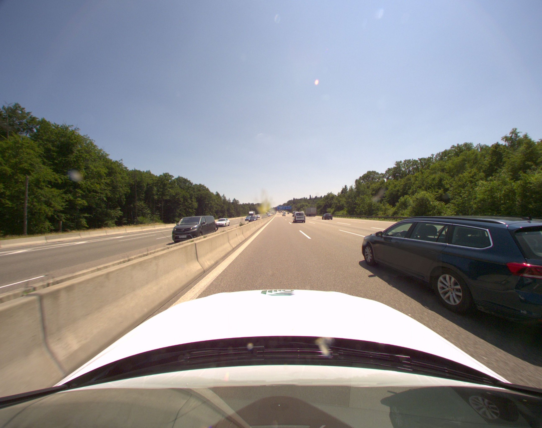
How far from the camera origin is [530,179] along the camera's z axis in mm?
19751

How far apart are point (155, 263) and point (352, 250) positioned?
22.9ft

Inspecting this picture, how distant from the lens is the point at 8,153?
114ft

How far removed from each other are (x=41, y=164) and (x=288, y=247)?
54.0 m

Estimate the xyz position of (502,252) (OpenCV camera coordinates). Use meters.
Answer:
(2.77, 0.48, 2.46)

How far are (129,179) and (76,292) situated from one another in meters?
83.7

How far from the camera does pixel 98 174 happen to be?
5180 centimetres

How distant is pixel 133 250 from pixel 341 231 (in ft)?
47.3

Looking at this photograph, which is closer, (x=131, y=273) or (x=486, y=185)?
(x=131, y=273)

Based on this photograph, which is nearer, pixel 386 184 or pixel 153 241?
pixel 153 241

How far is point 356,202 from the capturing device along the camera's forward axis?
6664 cm

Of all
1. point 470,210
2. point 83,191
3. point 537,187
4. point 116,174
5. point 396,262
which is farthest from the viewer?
point 116,174

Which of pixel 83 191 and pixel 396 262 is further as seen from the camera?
pixel 83 191

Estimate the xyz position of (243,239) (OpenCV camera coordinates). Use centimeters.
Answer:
(-181, 152, 1169)

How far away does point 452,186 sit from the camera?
43924mm

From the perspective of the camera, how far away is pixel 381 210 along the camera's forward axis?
51530 millimetres

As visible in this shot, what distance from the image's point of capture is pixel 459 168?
46.5 m

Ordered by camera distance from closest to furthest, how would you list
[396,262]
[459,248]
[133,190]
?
[459,248]
[396,262]
[133,190]

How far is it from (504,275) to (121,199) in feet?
275

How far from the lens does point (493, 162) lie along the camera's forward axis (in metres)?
33.5

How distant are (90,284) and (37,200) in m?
53.6

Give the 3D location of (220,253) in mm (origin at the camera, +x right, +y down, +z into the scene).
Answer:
(-1916, 1430, 7154)

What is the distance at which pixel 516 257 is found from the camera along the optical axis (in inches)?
91.2
